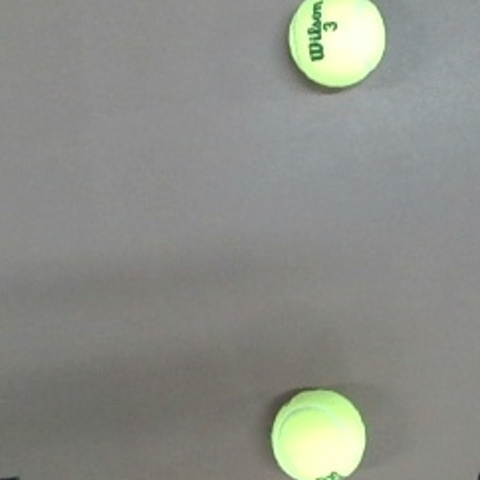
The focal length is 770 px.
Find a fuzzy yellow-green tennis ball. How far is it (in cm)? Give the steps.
Position in the image: (334, 28)
Opposite edges: (290, 38), (385, 38)
Apparent size = 385 - 290 = 95 px
Physical size: about 6.5 cm
Distance = focal length * physical size / apparent size = 770 * 6.5 / 95 = 52.7 cm
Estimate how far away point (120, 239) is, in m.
0.587
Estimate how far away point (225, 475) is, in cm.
60.3
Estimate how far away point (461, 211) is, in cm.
58.6
